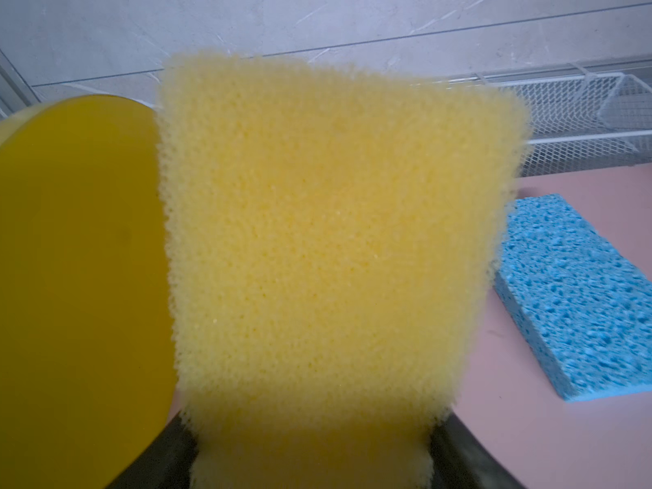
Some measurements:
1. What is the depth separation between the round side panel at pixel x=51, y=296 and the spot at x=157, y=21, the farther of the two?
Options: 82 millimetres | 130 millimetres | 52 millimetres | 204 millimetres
204 millimetres
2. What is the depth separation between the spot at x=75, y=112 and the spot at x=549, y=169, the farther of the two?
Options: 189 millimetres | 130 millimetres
189 millimetres
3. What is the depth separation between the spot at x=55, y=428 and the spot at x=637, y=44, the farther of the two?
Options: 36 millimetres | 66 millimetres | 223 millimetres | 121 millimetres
223 millimetres
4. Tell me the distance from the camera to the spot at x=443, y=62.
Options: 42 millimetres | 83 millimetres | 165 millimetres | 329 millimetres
329 millimetres
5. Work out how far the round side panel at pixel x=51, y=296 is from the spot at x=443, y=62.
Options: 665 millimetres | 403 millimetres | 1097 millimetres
403 millimetres
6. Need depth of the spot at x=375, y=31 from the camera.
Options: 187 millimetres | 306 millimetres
306 millimetres
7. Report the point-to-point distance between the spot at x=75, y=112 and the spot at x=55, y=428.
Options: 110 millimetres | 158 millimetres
110 millimetres
